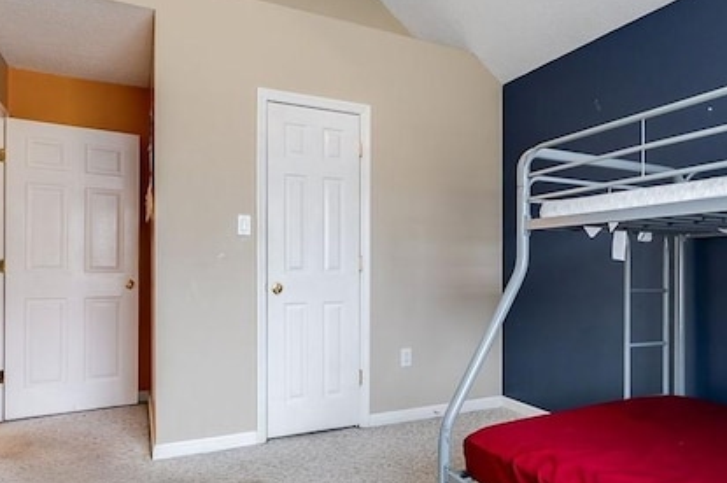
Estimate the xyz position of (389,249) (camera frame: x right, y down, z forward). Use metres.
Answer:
(0.17, 0.06, 3.16)

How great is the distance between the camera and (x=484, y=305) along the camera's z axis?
11.3 ft

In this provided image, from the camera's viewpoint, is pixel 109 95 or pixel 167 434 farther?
pixel 109 95

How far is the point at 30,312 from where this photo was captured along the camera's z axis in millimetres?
3170

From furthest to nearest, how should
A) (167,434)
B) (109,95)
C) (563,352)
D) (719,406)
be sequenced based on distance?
(109,95)
(563,352)
(167,434)
(719,406)

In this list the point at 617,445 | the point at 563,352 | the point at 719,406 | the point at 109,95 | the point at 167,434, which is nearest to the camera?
the point at 617,445

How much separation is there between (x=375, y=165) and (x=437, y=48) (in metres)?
0.96

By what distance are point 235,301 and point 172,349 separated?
411 mm

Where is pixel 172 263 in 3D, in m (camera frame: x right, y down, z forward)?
(-1.01, 0.12, 2.54)

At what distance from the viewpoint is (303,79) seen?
9.69ft

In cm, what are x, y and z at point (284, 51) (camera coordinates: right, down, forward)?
(-46, -109, 291)

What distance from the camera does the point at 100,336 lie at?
3.37 m

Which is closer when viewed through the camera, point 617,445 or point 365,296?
point 617,445

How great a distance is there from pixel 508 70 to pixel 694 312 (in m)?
1.97

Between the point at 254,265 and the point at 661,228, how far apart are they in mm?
1967

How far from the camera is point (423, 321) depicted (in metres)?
3.25

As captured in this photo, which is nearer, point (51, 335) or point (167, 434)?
point (167, 434)

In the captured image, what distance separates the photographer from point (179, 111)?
2.61 m

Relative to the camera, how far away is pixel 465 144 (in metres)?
3.47

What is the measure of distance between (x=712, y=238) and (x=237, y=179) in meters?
2.42

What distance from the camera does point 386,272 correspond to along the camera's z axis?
124 inches

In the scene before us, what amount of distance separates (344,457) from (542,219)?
1.63m

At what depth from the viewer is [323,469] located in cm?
233
